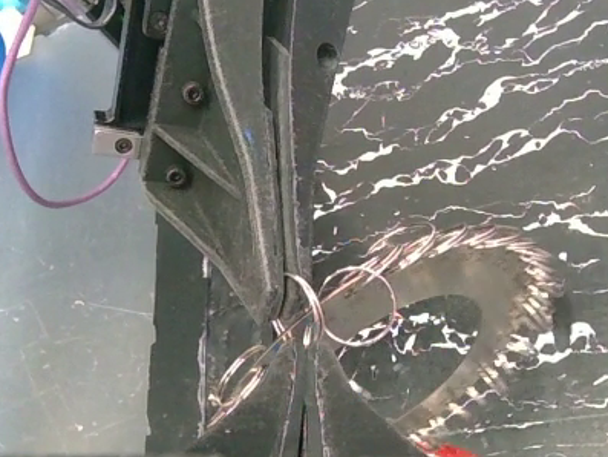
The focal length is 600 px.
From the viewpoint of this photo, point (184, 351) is 0.515 m away.
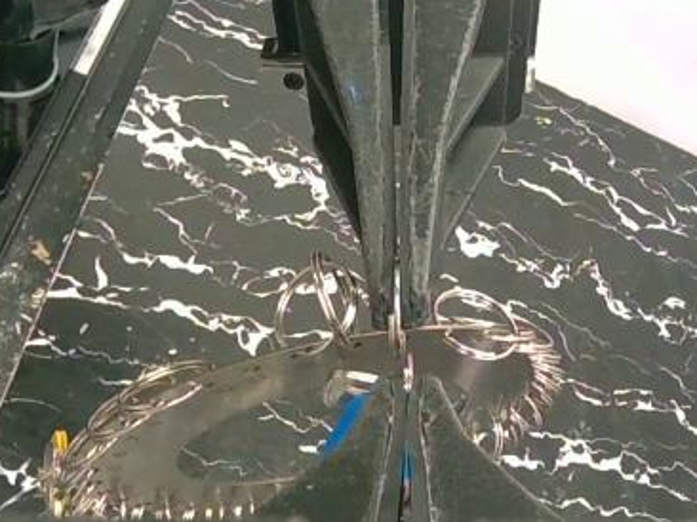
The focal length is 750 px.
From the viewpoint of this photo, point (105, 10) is 0.602 m away.
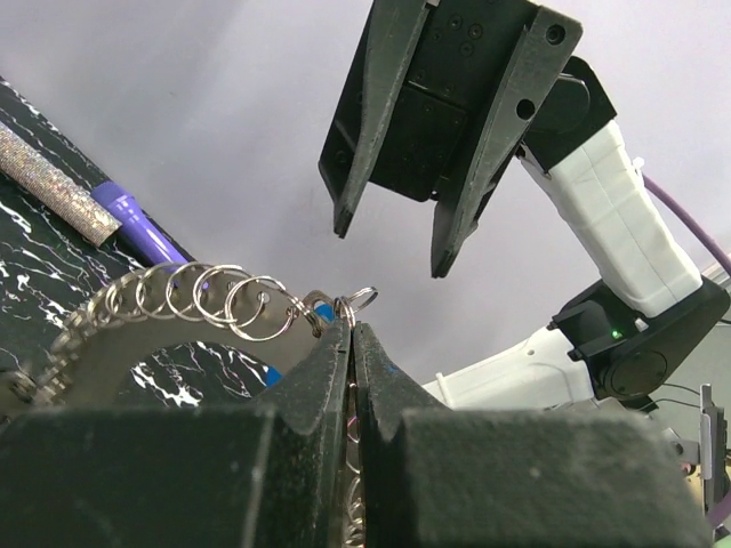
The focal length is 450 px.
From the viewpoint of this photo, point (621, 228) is 0.343 m away.
